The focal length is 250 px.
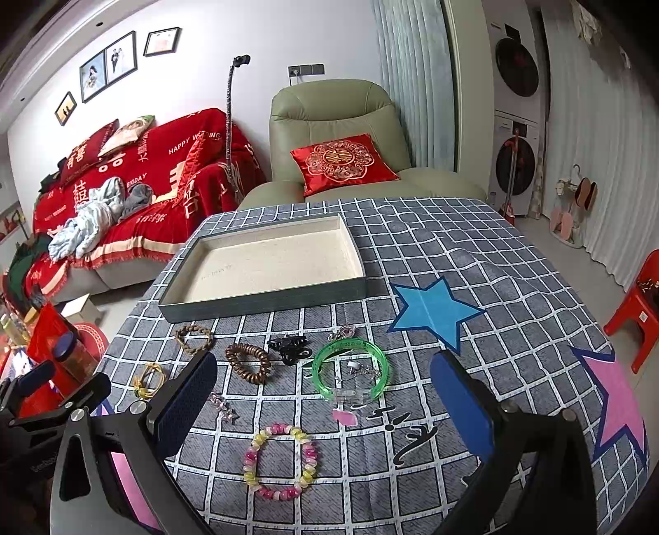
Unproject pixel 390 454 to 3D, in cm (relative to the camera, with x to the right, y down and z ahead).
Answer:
(5.6, 14.2, 16.7)

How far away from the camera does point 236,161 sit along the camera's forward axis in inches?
50.21

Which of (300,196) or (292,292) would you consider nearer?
(292,292)

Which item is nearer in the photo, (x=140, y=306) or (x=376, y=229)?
(x=140, y=306)

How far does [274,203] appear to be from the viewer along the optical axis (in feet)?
2.83

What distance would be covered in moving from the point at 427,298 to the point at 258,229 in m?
0.33

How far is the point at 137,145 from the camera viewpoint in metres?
1.24

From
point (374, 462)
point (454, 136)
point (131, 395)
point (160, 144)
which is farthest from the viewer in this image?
point (160, 144)

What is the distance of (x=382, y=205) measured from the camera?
565mm

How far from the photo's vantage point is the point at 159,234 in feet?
3.33

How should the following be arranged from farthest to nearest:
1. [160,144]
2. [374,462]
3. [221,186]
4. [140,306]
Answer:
[160,144]
[221,186]
[140,306]
[374,462]

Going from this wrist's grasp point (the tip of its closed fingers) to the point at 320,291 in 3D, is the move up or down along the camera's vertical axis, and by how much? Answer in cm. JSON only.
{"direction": "up", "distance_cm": 2.4}

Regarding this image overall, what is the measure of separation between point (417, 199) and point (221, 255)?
481mm

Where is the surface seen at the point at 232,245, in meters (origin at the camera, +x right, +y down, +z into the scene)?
(-0.180, -0.071, 0.481)

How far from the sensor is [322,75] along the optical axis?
1.40 m

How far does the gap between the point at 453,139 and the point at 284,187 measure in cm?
91.3

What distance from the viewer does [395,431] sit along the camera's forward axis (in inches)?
7.20

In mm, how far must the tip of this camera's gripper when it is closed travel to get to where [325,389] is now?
105

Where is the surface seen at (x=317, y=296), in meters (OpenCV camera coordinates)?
(-0.007, 0.019, 0.315)

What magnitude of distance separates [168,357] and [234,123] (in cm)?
178.6

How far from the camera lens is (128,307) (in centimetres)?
124.3

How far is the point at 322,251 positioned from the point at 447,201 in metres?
0.39

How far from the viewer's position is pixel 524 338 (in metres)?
0.23

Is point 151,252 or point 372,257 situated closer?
point 372,257

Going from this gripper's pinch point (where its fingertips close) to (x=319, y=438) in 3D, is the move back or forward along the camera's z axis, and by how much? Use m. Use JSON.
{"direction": "forward", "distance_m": 0.061}

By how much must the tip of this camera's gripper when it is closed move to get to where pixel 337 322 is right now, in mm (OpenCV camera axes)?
(17, 13, 170)

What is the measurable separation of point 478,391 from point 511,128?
208.7 cm
